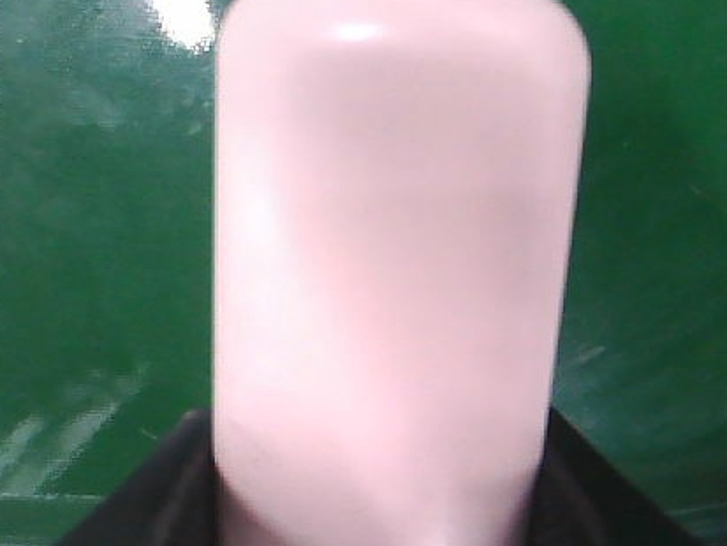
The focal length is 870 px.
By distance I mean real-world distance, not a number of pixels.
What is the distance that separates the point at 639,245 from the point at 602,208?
0.047ft

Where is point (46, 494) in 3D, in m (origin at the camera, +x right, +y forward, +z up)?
(-0.092, 0.258, -0.065)

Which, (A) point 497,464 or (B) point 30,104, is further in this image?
(B) point 30,104

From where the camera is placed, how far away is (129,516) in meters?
0.089

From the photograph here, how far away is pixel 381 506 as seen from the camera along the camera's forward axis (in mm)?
95

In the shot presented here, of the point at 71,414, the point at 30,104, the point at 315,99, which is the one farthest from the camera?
the point at 71,414

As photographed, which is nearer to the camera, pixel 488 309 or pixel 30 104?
pixel 488 309

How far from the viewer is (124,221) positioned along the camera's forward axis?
9.20 inches

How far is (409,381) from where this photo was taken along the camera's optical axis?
3.70 inches

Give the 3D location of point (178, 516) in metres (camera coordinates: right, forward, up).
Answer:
(-0.019, 0.091, -0.025)

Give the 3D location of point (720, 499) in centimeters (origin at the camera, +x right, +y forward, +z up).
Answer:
(10.1, 25.0, -6.4)

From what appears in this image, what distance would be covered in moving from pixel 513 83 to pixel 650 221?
15.1 cm

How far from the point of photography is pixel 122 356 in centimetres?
24.5

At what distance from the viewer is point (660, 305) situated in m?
0.234

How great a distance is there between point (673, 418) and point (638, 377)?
0.63 inches

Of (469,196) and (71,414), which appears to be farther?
(71,414)

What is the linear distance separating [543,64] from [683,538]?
0.049 metres

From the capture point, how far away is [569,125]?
95 millimetres

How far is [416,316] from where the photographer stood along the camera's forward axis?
0.093 meters

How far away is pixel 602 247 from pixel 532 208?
14.3cm

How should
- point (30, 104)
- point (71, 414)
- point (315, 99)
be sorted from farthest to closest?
point (71, 414), point (30, 104), point (315, 99)

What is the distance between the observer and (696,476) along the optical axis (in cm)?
24.9

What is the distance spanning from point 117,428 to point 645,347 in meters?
0.150
